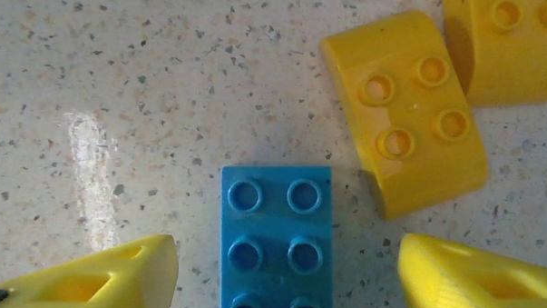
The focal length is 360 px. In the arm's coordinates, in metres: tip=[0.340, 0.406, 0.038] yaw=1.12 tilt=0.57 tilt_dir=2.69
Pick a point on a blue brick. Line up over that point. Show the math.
Blue brick: pixel (276, 247)
Where the gripper would land: (286, 248)
Gap right in the picture ≈ -0.003 m
Gap up in the picture ≈ 0.000 m
Picture right, in the arm's axes = (cos(yaw), sin(yaw)) = (cos(1.12), sin(1.12)) = (0.436, 0.900)
Picture up, in the arm's axes = (-sin(yaw), cos(yaw)) = (-0.900, 0.436)
Move = gap right · picture right + gap up · picture up = -0.003 · (0.436, 0.900) + 0.000 · (-0.900, 0.436) = (-0.001, -0.003) m
New position = tip + move = (0.340, 0.406) + (-0.001, -0.003) = (0.339, 0.403) m
Length of the move = √((-0.001)² + (-0.003)²) = 0.003 m
Lined up before the move (within 0.02 m)? 0.003 < 0.02, so yes
